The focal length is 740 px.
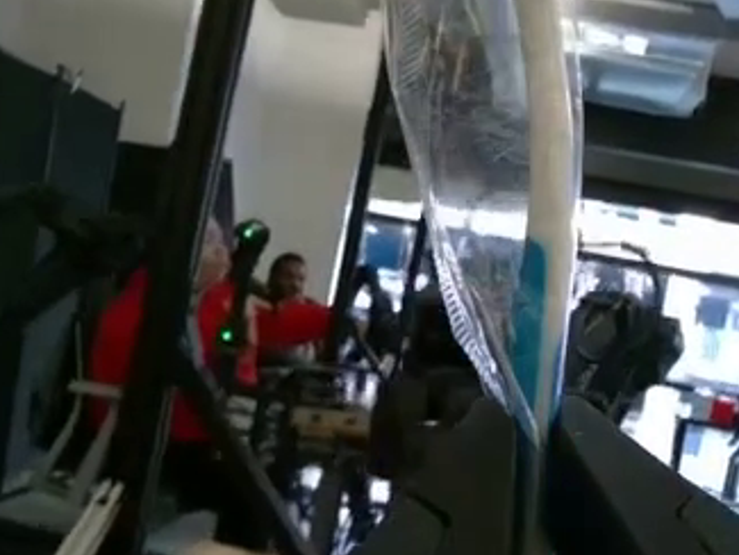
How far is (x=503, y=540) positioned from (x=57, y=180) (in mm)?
3607

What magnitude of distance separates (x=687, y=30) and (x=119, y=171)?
2.817 metres

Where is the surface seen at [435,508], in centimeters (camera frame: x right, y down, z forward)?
(0.6, 2.2, 7.0)

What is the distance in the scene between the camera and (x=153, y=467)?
0.682 metres

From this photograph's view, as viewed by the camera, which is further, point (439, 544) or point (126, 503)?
point (126, 503)

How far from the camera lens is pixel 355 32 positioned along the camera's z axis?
3.983 meters

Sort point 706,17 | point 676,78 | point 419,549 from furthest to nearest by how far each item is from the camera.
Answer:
point 676,78, point 706,17, point 419,549

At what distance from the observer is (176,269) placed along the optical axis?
0.679 meters

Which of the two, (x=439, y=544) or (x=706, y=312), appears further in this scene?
(x=706, y=312)

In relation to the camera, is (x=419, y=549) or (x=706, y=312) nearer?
(x=419, y=549)

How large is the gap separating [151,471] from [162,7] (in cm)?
363.2

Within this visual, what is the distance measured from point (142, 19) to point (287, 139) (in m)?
0.894

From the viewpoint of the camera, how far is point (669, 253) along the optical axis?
13.876ft

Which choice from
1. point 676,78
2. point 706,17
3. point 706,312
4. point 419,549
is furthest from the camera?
point 706,312

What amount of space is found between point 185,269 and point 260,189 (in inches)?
134.69

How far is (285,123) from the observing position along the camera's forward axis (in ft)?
13.257

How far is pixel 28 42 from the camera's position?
394.2 cm

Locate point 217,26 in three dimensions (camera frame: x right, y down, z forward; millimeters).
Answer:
(-129, -218, 679)

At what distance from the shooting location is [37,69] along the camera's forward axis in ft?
10.544

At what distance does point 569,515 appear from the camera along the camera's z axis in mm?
84

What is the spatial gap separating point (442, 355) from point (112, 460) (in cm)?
40.9

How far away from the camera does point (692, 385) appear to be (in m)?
4.106

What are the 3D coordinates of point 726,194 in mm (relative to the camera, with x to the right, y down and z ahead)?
(2107, -496, 4145)
